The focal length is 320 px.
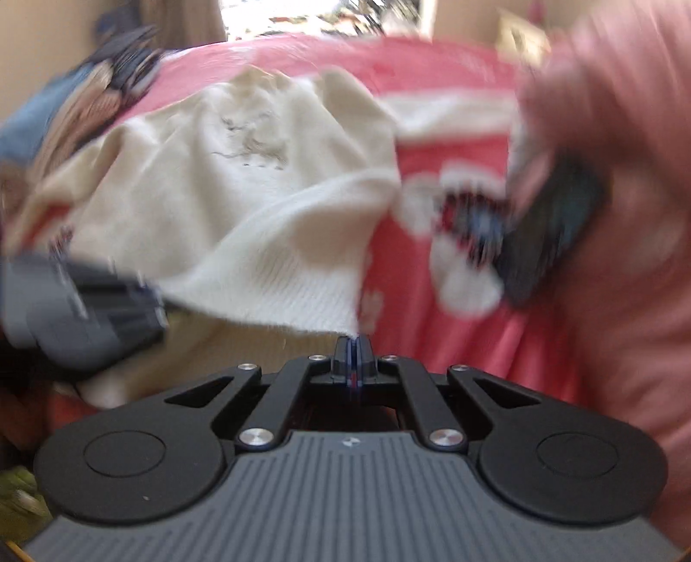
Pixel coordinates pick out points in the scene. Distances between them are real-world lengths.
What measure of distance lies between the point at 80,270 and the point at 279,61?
70.6 cm

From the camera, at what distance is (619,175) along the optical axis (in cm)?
20.5

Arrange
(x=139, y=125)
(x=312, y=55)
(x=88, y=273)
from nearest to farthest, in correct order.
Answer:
(x=88, y=273), (x=139, y=125), (x=312, y=55)

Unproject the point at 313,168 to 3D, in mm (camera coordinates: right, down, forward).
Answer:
(-42, -109, 343)

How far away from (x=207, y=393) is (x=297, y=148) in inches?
13.55

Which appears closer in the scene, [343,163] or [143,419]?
[143,419]

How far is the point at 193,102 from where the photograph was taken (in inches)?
16.64

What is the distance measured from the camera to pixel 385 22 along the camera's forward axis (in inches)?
66.17

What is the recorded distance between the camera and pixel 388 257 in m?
0.32

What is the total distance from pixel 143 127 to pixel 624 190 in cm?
62.0

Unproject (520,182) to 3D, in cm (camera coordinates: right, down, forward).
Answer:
(18.7, -9.5, 31.7)

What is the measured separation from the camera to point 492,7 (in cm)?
120.7

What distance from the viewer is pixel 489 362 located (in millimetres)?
262

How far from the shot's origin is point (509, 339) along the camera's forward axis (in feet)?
0.89

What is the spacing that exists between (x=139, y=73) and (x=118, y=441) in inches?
34.62

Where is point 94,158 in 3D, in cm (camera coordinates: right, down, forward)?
(-42.6, -18.1, 39.0)

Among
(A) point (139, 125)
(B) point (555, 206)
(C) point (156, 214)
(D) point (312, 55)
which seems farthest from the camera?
(D) point (312, 55)

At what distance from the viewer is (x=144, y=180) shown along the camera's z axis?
349mm

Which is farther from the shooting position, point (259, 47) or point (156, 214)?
point (259, 47)

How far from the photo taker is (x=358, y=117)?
1.359 ft

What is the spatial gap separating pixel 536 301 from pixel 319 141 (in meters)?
0.31

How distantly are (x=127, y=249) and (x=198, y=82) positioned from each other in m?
0.54

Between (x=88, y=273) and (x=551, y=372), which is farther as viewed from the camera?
(x=551, y=372)
